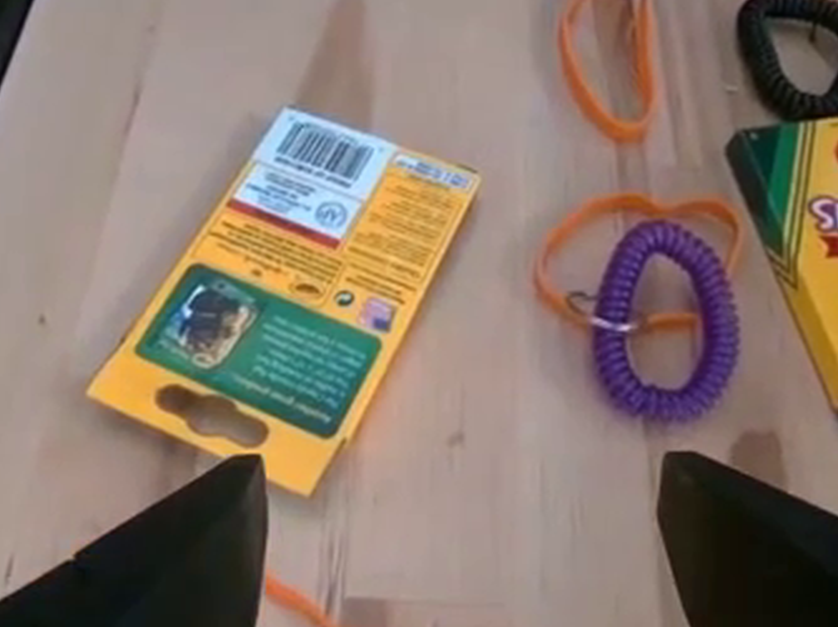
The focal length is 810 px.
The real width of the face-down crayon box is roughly 7.1 cm.
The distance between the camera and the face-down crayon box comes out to 23.7 cm.
